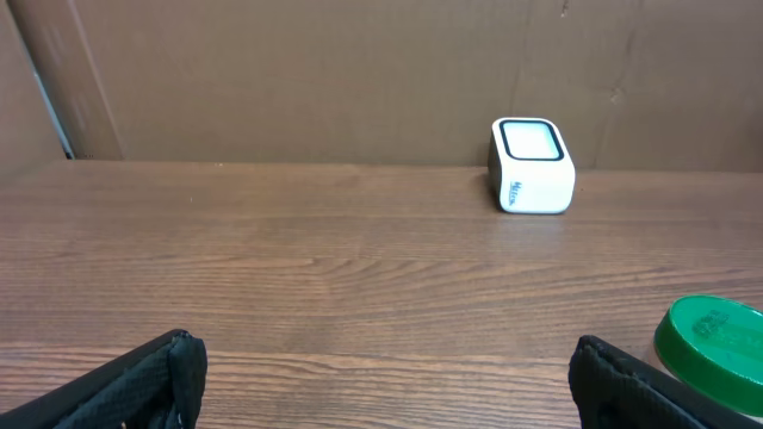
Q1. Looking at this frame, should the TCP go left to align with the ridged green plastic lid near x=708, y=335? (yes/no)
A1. no

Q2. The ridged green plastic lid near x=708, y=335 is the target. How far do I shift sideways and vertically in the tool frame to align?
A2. right: 0.182 metres, then down: 0.081 metres

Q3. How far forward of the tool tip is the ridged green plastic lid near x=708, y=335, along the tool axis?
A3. 0.092 metres

